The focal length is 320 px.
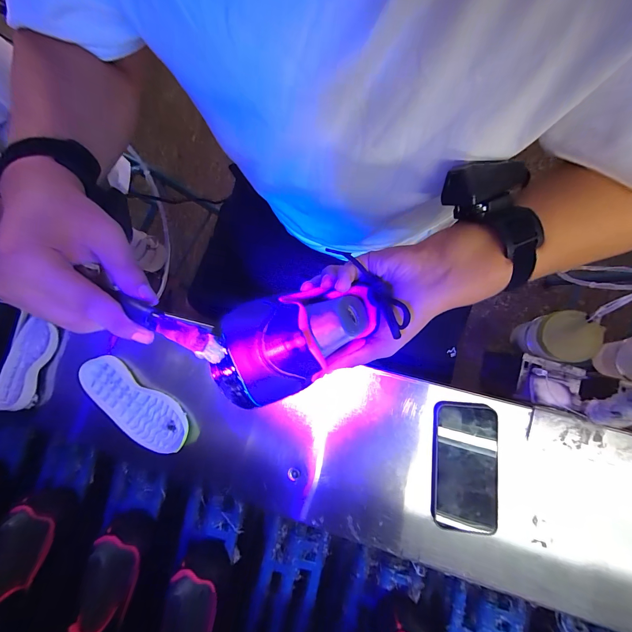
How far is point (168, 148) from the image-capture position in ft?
4.530

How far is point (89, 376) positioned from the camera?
514 mm

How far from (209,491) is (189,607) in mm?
140

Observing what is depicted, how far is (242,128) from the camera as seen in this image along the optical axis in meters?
0.311

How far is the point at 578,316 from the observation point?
1.487 feet

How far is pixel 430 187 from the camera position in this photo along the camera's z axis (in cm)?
30.8

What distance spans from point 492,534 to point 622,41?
0.514 metres

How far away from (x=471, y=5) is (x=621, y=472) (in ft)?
1.801

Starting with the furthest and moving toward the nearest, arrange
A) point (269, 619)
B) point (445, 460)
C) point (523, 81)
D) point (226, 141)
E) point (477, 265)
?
point (269, 619) > point (445, 460) > point (226, 141) > point (477, 265) > point (523, 81)

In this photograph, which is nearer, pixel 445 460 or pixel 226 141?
pixel 226 141

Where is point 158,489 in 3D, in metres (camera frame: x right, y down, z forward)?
(-0.267, 0.294, 0.533)

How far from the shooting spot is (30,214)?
0.214 metres

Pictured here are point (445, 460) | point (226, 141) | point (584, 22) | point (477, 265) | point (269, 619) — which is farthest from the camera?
point (269, 619)

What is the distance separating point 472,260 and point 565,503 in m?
0.385

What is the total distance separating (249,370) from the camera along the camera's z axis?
19.9cm

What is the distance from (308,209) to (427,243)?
0.624 feet

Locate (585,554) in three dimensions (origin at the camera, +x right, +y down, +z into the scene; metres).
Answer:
(0.351, 0.311, 0.410)

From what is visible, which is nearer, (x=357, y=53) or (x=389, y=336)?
(x=357, y=53)

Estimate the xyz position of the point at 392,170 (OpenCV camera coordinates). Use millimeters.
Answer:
(73, -140, 303)

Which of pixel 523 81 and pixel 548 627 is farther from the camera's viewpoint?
pixel 548 627

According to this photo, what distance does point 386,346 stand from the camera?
28.0 cm

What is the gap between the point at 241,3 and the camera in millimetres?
207

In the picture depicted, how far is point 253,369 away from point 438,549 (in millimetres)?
420
